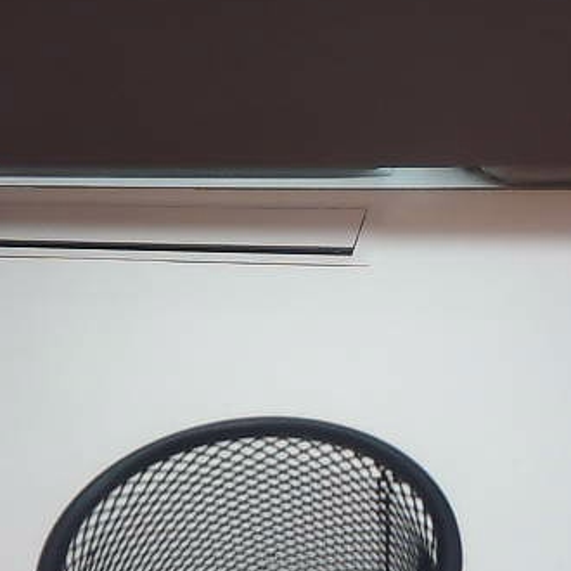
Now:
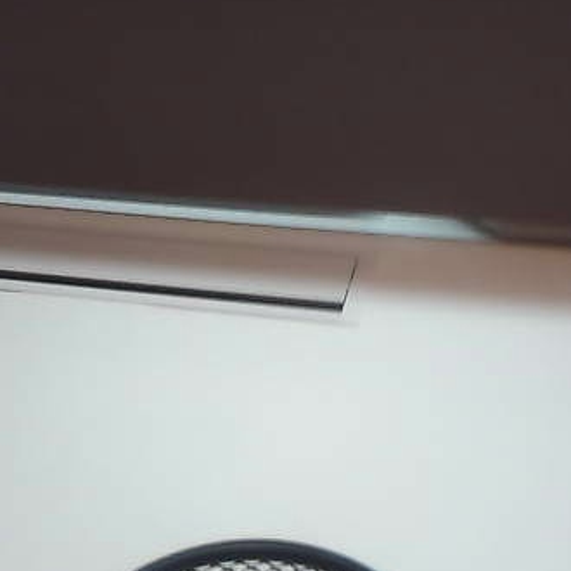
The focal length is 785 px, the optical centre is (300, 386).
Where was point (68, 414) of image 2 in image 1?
[97, 357]
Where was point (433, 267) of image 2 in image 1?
[440, 212]
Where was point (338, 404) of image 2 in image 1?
[350, 334]
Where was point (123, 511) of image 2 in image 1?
hidden
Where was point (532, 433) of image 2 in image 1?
[535, 348]
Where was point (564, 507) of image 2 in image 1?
[566, 408]
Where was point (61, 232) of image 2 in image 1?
[84, 206]
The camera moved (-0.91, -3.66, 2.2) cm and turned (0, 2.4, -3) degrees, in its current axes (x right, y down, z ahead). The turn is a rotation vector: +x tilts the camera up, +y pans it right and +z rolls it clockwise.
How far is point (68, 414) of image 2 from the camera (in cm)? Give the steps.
In image 1: (97, 357)
Lens distortion: small
Corrected for the turn = (97, 357) rotated by (0, -2.4, 3) degrees = (63, 345)
Shift in y = 345 - 414 = -69 px
Pixels from centre = 345 - 386 = -41 px
Depth = (focal length · move down - pixels from centre · move ahead) / shift = (785 · (-3.66) - (-41) · 2.2) / (-69) = (-2873.1 - (-90.2)) / (-69) = -2782.9 / (-69) = 40.3 cm
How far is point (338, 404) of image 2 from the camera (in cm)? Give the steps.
In image 1: (350, 334)
Lens distortion: small
Corrected for the turn = (350, 334) rotated by (0, -2.4, 3) degrees = (320, 336)
Shift in y = 336 - 404 = -68 px
Pixels from centre = 336 - 386 = -50 px
Depth = (focal length · move down - pixels from centre · move ahead) / shift = (785 · (-3.66) - (-50) · 2.2) / (-68) = (-2873.1 - (-110)) / (-68) = -2763.1 / (-68) = 40.6 cm
